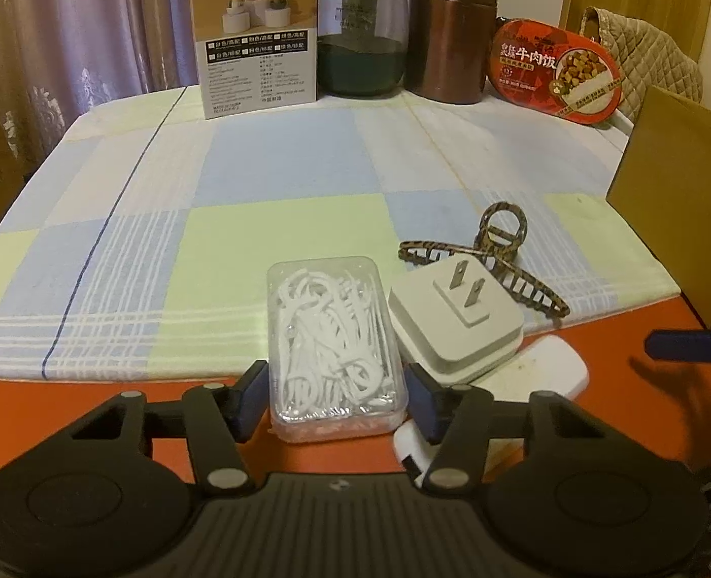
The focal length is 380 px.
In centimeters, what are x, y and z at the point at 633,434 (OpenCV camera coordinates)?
(15.4, 8.1, 15.8)

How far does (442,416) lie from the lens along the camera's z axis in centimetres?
10.6

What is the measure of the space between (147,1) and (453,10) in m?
1.037

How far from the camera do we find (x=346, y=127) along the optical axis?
13.92 inches

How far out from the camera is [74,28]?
30.73 inches

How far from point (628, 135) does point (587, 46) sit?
154 mm

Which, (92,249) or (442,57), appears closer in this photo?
(92,249)

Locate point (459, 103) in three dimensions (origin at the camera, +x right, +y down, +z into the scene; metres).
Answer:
(0.132, -0.231, 0.423)

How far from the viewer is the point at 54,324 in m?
0.182

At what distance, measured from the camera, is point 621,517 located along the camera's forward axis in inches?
1.70

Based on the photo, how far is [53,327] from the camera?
181 mm

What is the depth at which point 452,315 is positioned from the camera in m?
0.173

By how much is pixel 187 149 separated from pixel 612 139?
541 mm

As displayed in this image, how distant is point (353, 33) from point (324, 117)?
0.105 m

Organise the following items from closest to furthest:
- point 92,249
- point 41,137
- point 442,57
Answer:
point 92,249 < point 442,57 < point 41,137

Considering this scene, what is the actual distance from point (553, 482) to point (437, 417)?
0.053 m

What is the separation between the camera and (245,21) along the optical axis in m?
0.298

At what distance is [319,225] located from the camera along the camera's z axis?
0.253m

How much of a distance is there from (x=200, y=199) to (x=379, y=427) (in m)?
0.214

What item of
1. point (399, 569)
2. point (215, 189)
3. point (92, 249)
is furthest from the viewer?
point (215, 189)

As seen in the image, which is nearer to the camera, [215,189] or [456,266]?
[456,266]

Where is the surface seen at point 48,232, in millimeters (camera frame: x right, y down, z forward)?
(-252, -45, 235)

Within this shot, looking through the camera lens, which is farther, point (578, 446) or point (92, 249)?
point (92, 249)
